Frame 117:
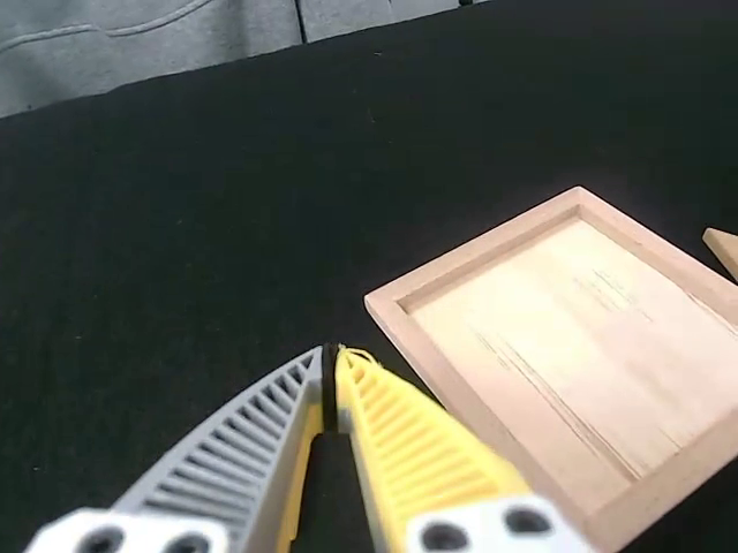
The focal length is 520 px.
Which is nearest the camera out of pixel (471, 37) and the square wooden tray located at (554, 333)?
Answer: The square wooden tray located at (554, 333)
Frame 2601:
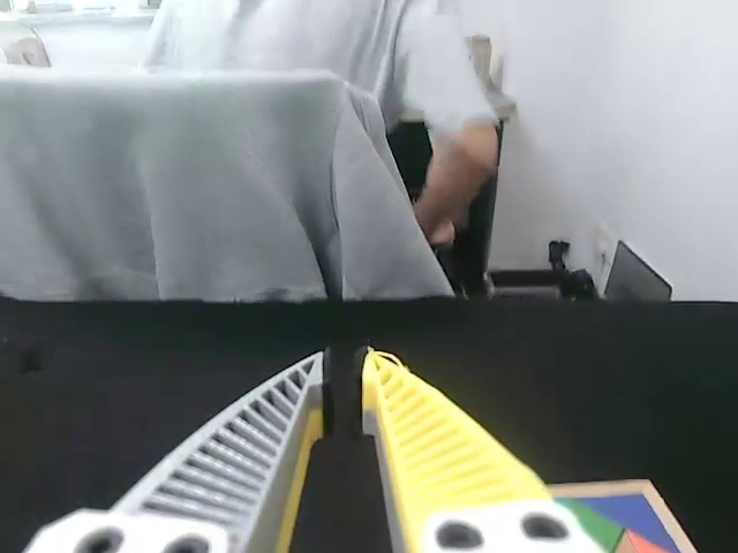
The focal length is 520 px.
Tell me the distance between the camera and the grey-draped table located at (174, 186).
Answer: 495 mm
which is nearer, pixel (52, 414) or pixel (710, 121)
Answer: Pixel (52, 414)
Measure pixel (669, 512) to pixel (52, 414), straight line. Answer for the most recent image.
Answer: 475 mm
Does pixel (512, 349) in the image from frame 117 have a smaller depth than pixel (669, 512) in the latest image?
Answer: Yes
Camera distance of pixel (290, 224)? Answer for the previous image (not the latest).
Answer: 261 mm
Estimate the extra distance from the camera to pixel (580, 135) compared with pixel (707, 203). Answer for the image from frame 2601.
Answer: 516 mm
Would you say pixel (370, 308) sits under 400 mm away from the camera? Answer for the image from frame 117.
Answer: Yes
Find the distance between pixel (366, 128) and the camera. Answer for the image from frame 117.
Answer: 302 mm
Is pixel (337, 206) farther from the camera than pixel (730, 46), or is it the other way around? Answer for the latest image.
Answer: Pixel (730, 46)
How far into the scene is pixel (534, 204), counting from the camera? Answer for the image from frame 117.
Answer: 247 mm
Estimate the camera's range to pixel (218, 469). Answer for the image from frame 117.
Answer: 86 mm
